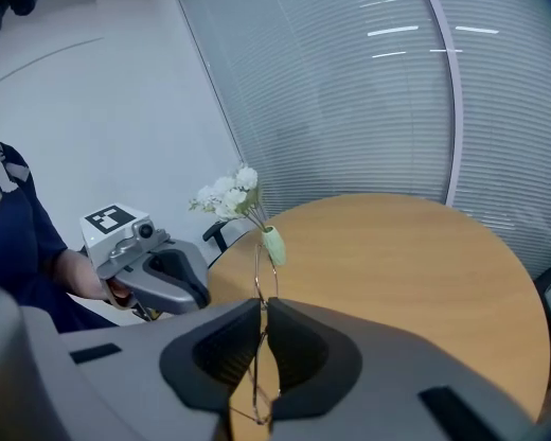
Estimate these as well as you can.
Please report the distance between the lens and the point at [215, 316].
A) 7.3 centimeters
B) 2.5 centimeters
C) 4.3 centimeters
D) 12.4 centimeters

A)

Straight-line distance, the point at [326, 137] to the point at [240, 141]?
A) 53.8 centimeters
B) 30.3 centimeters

A)

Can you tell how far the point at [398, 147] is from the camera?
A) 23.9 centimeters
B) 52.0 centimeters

B)

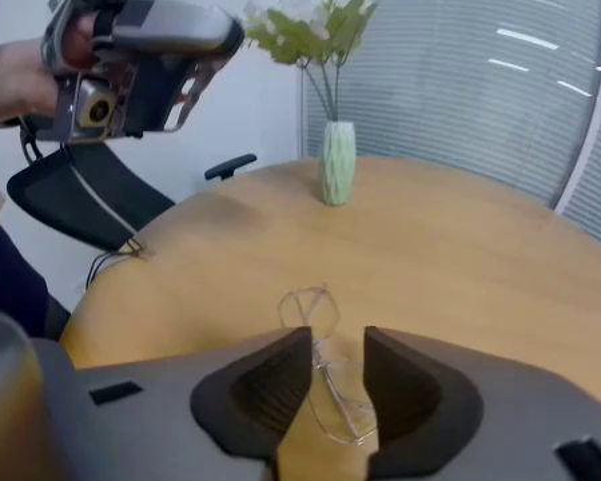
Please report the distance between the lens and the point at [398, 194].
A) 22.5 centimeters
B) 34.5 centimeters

B)

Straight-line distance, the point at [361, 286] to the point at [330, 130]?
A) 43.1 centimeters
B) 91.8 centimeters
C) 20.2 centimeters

C)

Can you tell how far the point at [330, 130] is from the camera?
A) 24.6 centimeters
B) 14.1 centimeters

A)

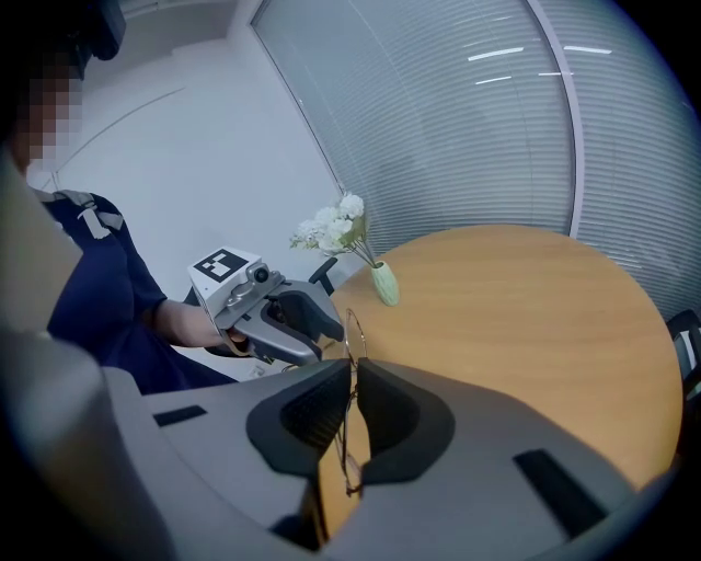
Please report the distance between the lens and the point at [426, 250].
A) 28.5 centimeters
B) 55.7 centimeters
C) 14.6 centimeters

B)

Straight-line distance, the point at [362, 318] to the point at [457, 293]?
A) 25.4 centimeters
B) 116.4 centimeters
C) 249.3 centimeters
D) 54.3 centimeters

A)

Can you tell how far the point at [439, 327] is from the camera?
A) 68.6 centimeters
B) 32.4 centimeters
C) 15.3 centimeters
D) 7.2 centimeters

B)

